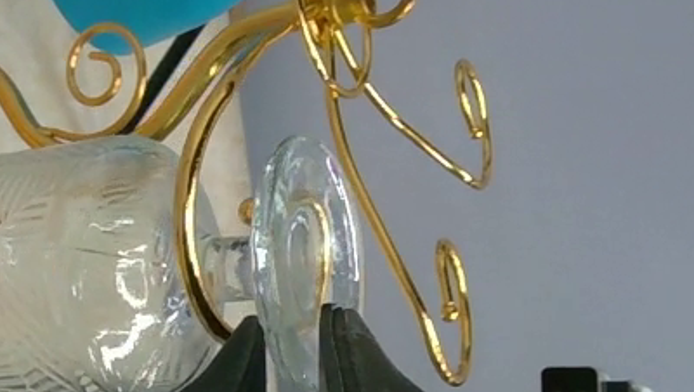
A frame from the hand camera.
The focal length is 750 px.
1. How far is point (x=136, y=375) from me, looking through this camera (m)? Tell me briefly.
Looks like 0.148 m.
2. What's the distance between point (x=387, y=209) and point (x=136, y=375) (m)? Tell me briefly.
~0.744 m
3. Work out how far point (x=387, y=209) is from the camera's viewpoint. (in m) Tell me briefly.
Estimated at 0.886 m.
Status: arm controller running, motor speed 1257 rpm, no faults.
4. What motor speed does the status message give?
1257 rpm
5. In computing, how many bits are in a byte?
Eight bits
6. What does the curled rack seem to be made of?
Shiny gold-coloured metal
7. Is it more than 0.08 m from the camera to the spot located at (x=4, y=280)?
yep
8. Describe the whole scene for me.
A shiny gold-coloured rack with curled hooks stands out against a plain grey surface, and a clear patterned glass piece with a stem and round foot is next to it. Dark gripper fingers reach in from the bottom edge, close to the glass foot. Part of something bright blue shows at the top left.
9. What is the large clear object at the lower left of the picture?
It looks like a stemmed drinking glass with a cut pattern, lying sideways in the view.
